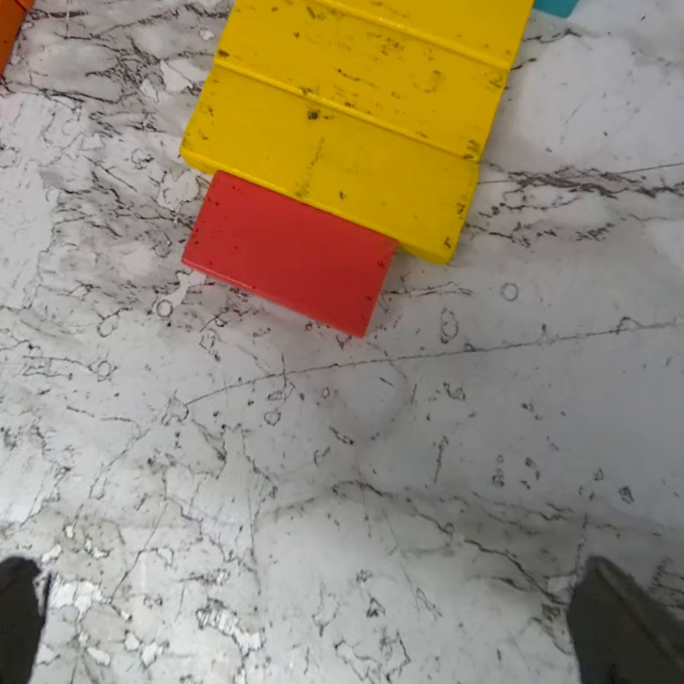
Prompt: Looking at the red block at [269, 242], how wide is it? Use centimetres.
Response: 3.0 centimetres

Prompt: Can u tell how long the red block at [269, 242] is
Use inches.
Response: 2.4 inches

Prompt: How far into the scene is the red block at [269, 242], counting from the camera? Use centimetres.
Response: 17.7 centimetres

